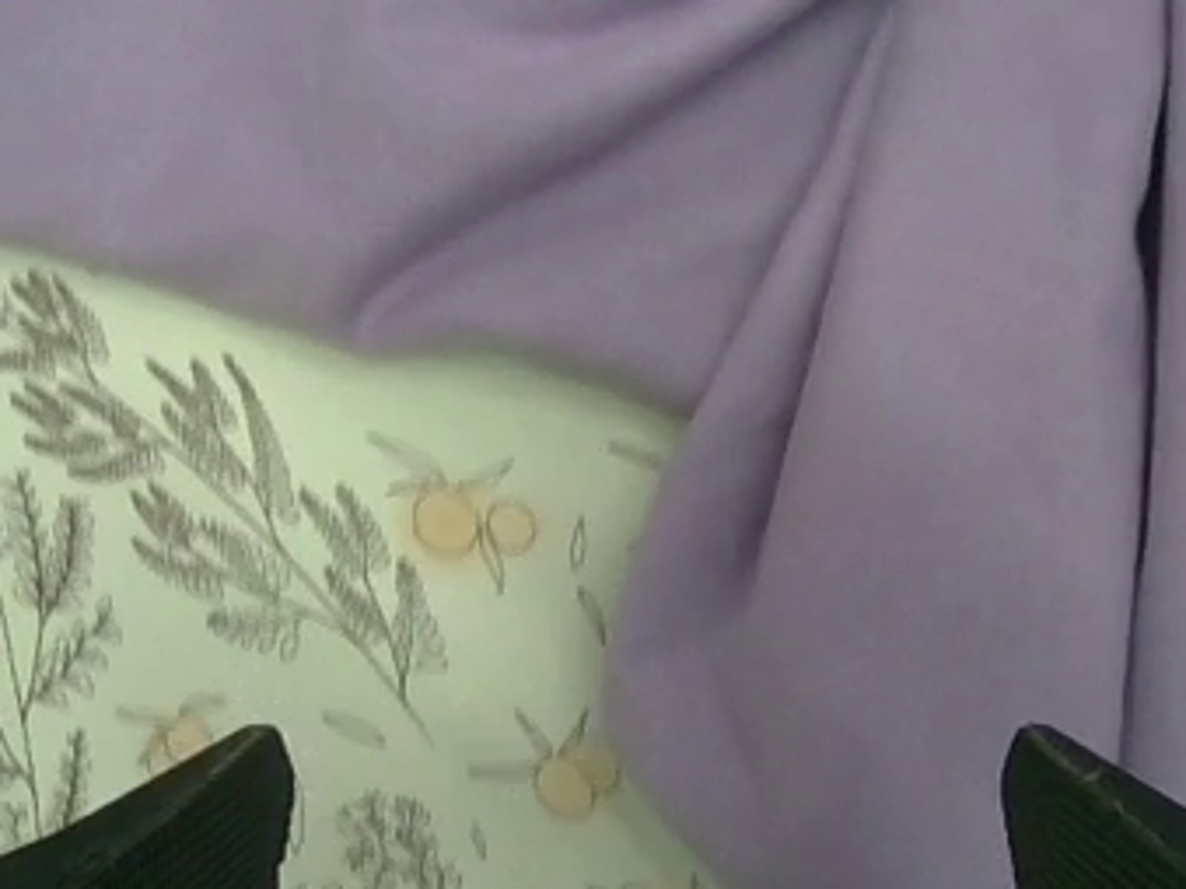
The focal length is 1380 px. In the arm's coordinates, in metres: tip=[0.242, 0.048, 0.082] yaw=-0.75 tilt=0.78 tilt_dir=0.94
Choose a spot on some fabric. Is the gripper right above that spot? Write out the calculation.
Fabric: pixel (729, 71)
Where the gripper would land: (690, 673)
Gap right in the picture ≈ 0.005 m
Gap up in the picture ≈ 0.089 m
Picture right, in the arm's axes = (cos(yaw), sin(yaw)) = (cos(-0.75), sin(-0.75)) = (0.732, -0.682)
Picture up, in the arm's axes = (-sin(yaw), cos(yaw)) = (0.682, 0.732)
Move = gap right × picture right + gap up × picture up = 0.005 × (0.732, -0.682) + 0.089 × (0.682, 0.732) = (0.064, 0.062) m
New position = tip + move = (0.242, 0.048) + (0.064, 0.062) = (0.306, 0.110) m
Length of the move = √(0.064² + 0.062²) = 0.089 m
Lined up (within 0.02 m)? 0.089 ≥ 0.02, so no
